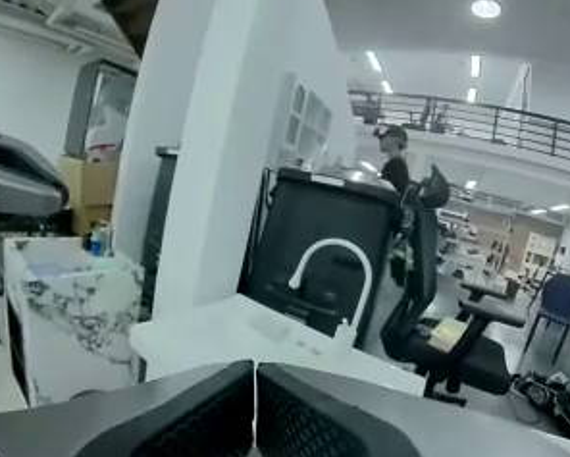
> Kindly provide the distance between the faucet @ <368, 282> and the spot at <29, 292>. Answer in cm.
My estimate is 98.8 cm.
> Could you estimate how far the faucet @ <368, 282> is from the camera? Answer in cm.
Somewhere near 75.7 cm.
> please estimate depth for the spot at <141, 31>
Answer in cm.
237.4 cm or so.
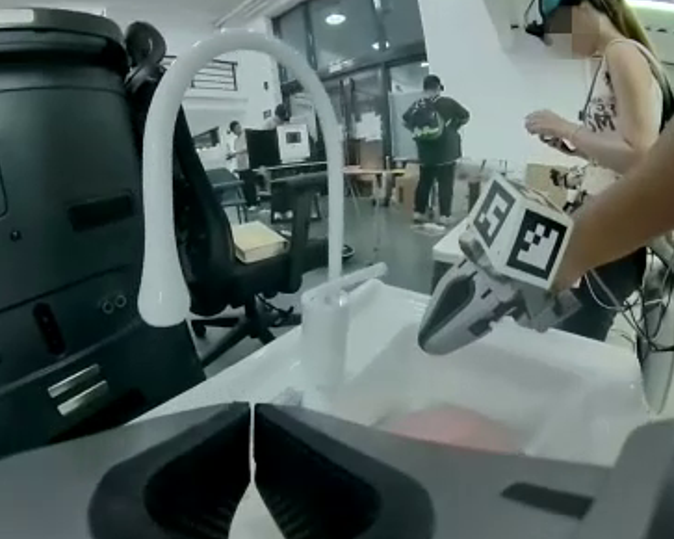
> Kindly provide the distance between the black bin @ <10, 210> and the spot at <216, 320>. Answer in cm.
My estimate is 100.0 cm.
> Could you estimate how far the spot at <216, 320> is from the camera? Answer in cm.
Somewhere near 114.5 cm.
> please estimate depth for the spot at <77, 359>
Answer in cm.
31.1 cm or so.
